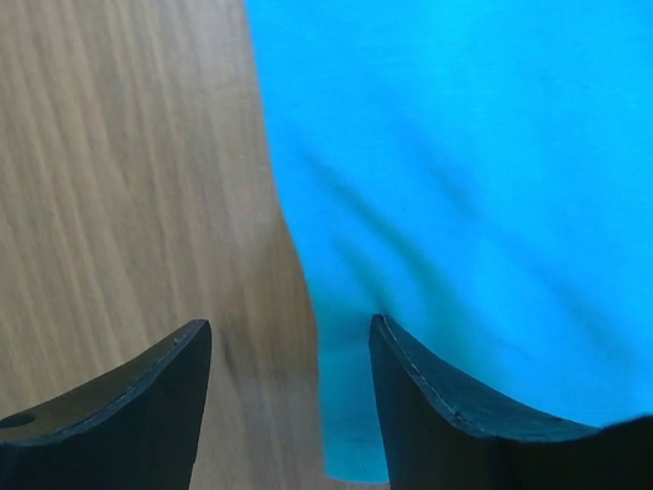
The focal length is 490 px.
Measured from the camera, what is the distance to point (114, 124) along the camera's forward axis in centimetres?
15.1

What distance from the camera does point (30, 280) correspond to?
167 mm

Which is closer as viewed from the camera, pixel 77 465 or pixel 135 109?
pixel 77 465

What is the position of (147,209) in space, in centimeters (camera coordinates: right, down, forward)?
(-5.8, -1.1, 15.5)

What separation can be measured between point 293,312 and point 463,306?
5.2 centimetres

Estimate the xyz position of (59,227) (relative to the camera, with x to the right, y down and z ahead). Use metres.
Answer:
(-0.090, -0.006, 0.161)

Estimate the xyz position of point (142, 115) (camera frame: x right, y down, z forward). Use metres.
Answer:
(-0.056, -0.040, 0.149)

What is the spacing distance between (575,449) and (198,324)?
0.111 m

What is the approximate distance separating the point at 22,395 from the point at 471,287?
0.553 feet

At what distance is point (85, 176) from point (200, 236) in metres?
0.043

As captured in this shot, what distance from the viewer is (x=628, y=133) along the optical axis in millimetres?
132

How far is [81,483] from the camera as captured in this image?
2.51 inches

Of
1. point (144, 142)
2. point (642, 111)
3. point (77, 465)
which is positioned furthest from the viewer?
point (144, 142)

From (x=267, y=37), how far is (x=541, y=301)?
0.109 meters

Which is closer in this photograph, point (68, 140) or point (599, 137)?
point (599, 137)

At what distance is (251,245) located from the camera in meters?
0.153

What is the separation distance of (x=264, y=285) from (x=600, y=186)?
101 mm

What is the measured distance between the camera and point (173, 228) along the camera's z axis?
6.12 inches

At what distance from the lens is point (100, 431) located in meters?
0.070

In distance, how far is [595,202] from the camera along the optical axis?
5.37 inches

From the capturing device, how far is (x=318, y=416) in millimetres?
163

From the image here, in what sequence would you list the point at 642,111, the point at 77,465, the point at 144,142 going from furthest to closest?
the point at 144,142, the point at 642,111, the point at 77,465

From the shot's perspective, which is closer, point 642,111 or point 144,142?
point 642,111
